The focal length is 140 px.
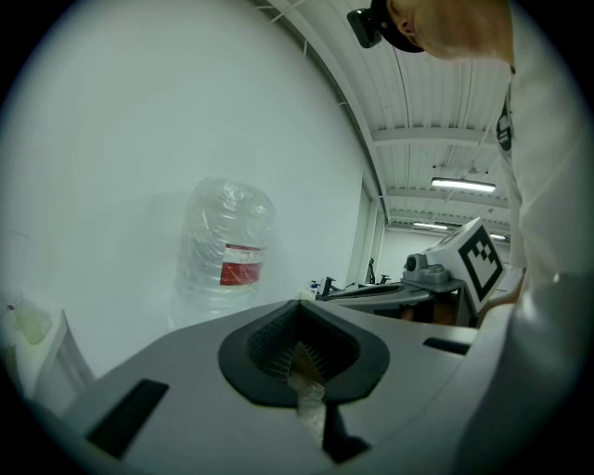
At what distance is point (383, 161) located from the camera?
2174 mm

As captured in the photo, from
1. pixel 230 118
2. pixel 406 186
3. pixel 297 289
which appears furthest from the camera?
pixel 406 186

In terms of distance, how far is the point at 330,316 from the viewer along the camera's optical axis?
8.0 cm

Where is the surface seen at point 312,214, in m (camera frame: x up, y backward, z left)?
(0.151, -0.979, -0.101)

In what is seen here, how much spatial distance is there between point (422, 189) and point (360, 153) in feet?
7.135

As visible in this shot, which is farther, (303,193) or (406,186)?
(406,186)

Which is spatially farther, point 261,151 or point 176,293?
point 261,151

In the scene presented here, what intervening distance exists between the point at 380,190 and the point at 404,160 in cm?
118.2

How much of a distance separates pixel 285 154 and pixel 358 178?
143.2cm

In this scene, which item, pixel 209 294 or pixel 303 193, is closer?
pixel 209 294

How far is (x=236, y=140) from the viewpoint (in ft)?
1.585

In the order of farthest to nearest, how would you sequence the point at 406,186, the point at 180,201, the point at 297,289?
1. the point at 406,186
2. the point at 297,289
3. the point at 180,201

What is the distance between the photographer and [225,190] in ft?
0.962

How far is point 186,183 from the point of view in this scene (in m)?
0.378

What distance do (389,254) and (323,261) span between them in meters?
4.680

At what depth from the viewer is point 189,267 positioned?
0.889ft

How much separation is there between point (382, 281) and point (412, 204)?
96.28 inches

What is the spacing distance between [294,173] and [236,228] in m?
0.608

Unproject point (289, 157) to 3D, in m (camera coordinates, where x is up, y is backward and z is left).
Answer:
(0.446, -0.730, 0.050)

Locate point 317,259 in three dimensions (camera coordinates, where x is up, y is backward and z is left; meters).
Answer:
(-0.189, -1.114, -0.161)

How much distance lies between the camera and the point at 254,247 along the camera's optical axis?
35.1 centimetres

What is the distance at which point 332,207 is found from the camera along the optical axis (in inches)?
47.76

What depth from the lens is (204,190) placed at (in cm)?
27.9
